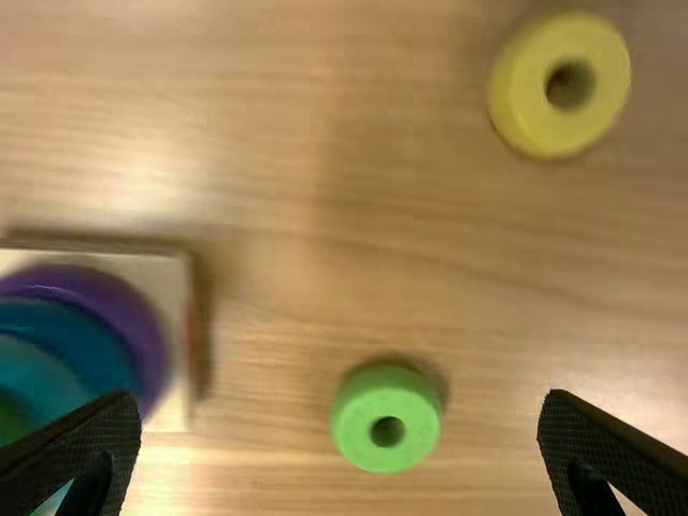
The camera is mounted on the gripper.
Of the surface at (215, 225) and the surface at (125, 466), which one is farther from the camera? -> surface at (215, 225)
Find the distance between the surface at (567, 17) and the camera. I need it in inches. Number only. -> 5.5
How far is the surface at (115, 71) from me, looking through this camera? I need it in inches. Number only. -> 6.2
